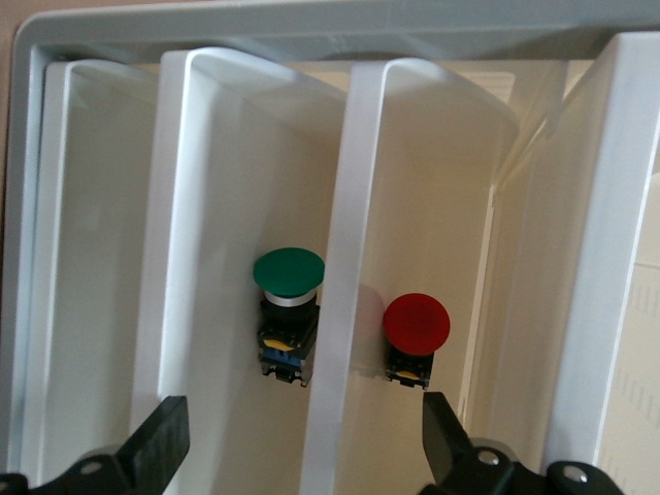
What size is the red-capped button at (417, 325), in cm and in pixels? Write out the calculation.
Physical span ≈ 3.6 cm
Endpoints: (393, 301), (439, 347)
Span in pixels = sqrt((439 - 393)^2 + (347 - 301)^2) = 65 px
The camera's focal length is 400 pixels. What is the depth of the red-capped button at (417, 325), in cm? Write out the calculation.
Distance = focal length * physical span / span in pixels = 400 * 3.6 / 65 = 22.2 cm
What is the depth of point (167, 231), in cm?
14.5
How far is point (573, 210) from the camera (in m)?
0.109
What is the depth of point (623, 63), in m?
0.095
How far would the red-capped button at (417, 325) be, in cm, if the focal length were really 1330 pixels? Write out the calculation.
Distance = focal length * physical span / span in pixels = 1330 * 3.6 / 65 = 73.7 cm
